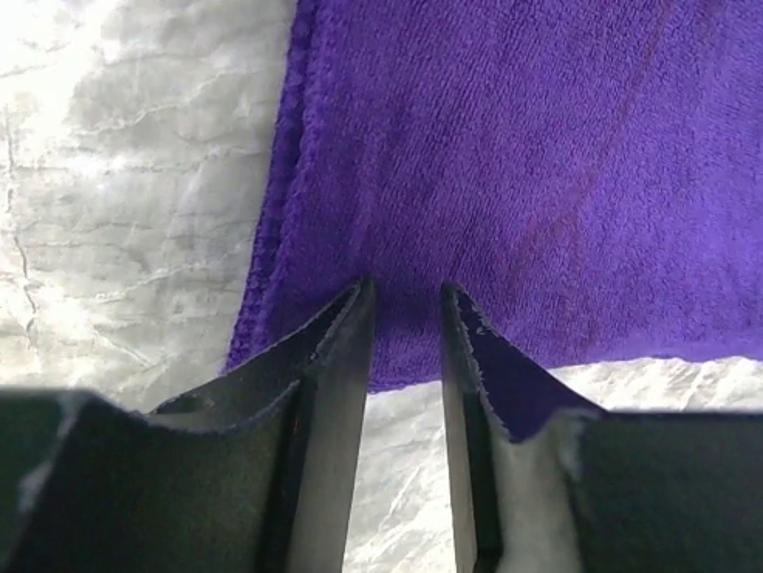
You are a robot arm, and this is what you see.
**Question:** What's the horizontal offset of the purple towel near (605,84) from the tool tip in this view? Tell me briefly.
**Answer:** Maybe 4.7 cm right.

**Question:** What's the approach-axis offset to the purple towel near (605,84) from the fingertips? Tell me briefly.
**Answer:** 3.4 cm from the fingertips.

